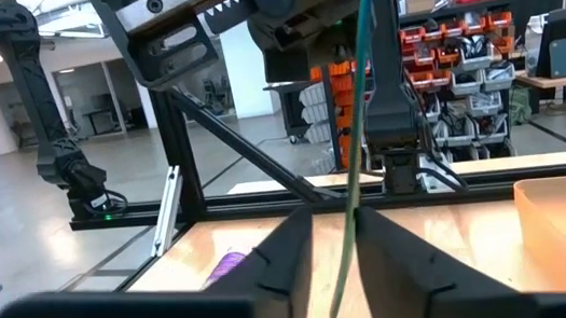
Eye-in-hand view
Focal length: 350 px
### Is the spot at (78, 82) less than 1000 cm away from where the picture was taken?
yes

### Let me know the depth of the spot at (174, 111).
The distance between the lens and the spot at (174, 111) is 57.9 cm.

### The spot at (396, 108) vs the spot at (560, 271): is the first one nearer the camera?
no

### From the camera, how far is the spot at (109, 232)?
Along the camera's viewing axis, the spot at (109, 232) is 297.8 cm out.

